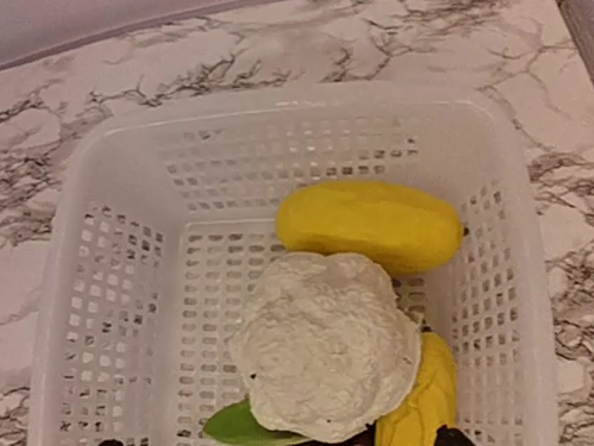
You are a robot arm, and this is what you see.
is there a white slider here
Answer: no
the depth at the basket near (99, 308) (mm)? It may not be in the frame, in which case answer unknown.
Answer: 275
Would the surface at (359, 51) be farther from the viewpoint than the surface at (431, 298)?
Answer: yes
